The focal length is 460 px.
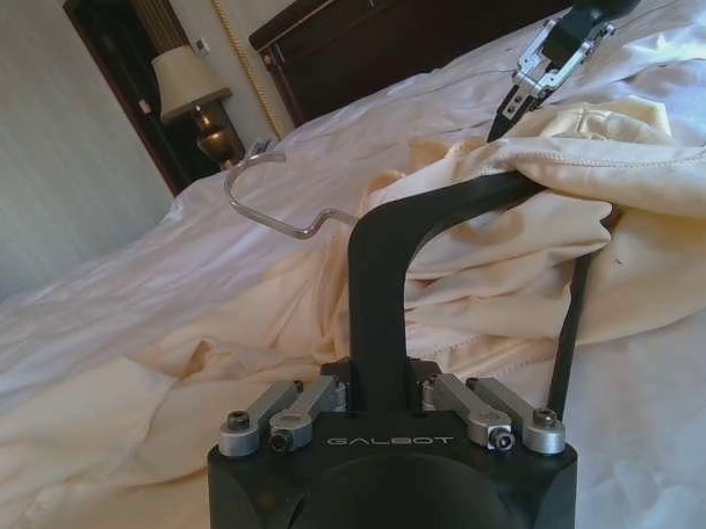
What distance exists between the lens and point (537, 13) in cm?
157.7

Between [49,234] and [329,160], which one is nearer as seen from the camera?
[329,160]

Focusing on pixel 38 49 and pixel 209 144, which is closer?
pixel 209 144

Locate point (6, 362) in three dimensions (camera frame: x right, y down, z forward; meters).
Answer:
(-0.469, 0.133, 0.612)

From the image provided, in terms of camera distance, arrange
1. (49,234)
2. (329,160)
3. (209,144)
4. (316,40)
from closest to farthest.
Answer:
(329,160) < (316,40) < (209,144) < (49,234)

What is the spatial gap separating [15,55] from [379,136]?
3439mm

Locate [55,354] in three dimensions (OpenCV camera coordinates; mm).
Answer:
(-373, 113, 568)

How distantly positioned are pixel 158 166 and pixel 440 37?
8.912 ft

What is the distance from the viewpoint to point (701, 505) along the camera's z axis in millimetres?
166

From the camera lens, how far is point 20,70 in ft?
10.287

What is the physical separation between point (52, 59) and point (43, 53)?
61mm

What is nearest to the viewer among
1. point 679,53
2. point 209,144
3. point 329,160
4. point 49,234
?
point 679,53

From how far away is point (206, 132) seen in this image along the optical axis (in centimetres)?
266.9

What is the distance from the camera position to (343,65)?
7.008ft

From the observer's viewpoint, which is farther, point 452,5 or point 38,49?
point 38,49

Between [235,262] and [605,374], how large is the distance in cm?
51.1

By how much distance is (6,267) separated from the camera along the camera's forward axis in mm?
2998

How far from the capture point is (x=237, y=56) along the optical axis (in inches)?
100.94

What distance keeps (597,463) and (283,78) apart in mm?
2474

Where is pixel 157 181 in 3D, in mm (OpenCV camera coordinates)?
(-1609, -684, 3749)

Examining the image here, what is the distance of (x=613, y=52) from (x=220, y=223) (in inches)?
29.77

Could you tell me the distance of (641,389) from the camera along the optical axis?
0.688 ft

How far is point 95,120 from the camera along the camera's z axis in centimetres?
344.9
